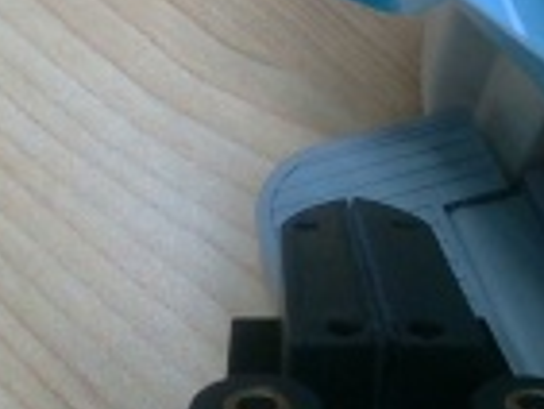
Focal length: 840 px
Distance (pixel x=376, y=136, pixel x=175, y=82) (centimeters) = 5
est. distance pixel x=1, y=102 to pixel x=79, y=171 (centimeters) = 2
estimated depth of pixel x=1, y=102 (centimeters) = 15
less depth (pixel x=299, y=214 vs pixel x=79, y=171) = pixel x=299, y=214
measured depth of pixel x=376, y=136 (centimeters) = 12
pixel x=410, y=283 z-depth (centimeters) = 9
